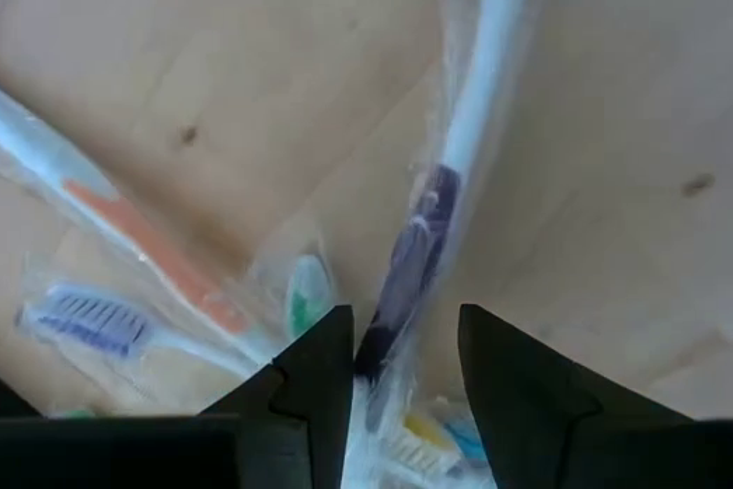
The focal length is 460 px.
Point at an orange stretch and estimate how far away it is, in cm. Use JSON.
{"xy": [196, 286], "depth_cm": 12.8}
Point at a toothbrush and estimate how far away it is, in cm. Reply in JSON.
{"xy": [28, 139], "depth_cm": 12.0}
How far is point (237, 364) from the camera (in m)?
0.139
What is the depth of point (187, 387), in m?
0.152
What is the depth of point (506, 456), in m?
0.080
